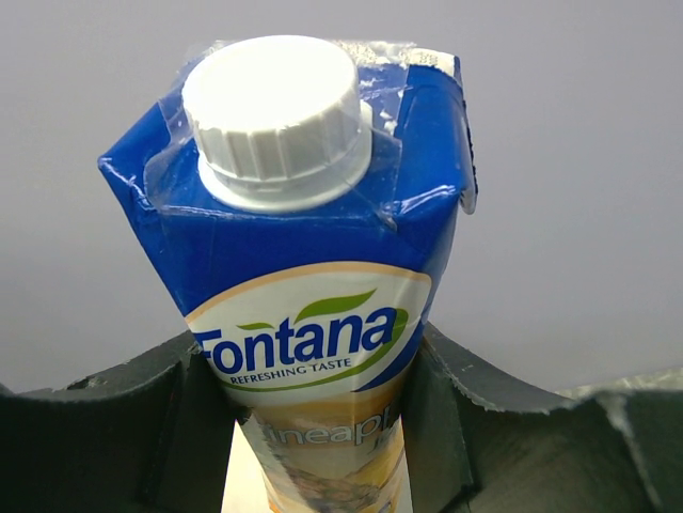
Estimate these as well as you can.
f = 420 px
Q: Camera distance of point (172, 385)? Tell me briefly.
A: Close to 0.080 metres.
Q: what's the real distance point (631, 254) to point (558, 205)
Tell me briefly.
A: About 0.148 metres.
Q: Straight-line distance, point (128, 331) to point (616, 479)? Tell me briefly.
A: 0.564 metres or so.
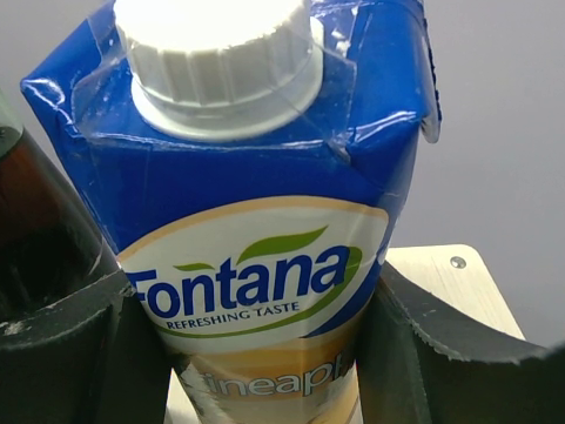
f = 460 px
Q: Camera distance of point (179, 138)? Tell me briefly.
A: Close to 0.069 metres.
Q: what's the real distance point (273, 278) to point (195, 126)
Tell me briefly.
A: About 0.032 metres.
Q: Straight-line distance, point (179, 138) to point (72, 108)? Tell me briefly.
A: 0.019 metres or so.
